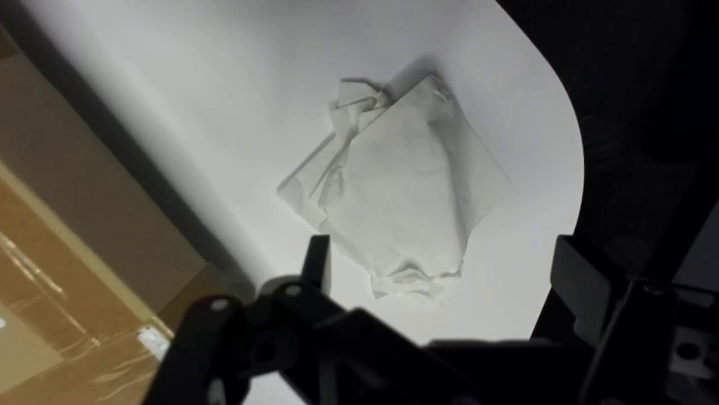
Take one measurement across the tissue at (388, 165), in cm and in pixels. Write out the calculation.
Real span ≈ 14.3 cm
Endpoints: (330, 104), (466, 247)
Span in pixels = √((466 - 330)² + (247 - 104)²) = 197 px
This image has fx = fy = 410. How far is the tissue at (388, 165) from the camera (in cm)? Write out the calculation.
Depth = focal length × real span / span in pixels = 410 × 14.3 / 197 = 29.8 cm
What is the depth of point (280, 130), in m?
0.26
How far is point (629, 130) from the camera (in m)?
1.20
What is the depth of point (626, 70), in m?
1.13
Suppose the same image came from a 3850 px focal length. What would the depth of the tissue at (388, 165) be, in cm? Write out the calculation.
Depth = focal length × real span / span in pixels = 3850 × 14.3 / 197 = 279.5 cm
